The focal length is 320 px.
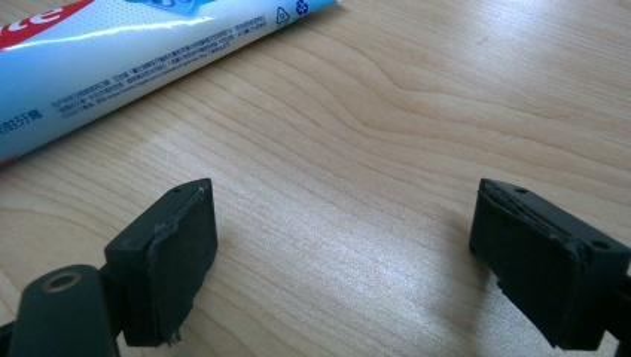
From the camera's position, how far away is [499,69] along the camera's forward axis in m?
0.139

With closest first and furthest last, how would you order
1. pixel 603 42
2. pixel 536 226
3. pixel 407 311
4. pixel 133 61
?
pixel 536 226 → pixel 407 311 → pixel 133 61 → pixel 603 42

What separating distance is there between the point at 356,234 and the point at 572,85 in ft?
0.375

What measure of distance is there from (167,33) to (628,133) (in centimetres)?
17.8

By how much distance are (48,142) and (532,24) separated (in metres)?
0.212

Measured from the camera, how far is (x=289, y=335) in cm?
9.1

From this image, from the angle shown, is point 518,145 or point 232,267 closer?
point 232,267

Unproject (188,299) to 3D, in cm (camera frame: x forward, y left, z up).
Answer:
(7.1, 2.8, -2.7)

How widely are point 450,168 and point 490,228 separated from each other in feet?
0.131

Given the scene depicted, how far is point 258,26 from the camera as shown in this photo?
0.135 m

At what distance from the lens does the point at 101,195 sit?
11.2cm

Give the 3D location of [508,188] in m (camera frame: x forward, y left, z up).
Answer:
(0.081, -0.049, -0.003)

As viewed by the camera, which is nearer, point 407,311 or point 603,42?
point 407,311

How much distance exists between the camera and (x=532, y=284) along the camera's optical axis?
0.068m

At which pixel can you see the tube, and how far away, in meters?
(140, 57), 0.116 meters

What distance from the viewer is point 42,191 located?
11.3 centimetres

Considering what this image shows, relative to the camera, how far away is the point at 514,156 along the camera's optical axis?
0.388 ft

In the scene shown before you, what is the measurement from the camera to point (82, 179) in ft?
0.378
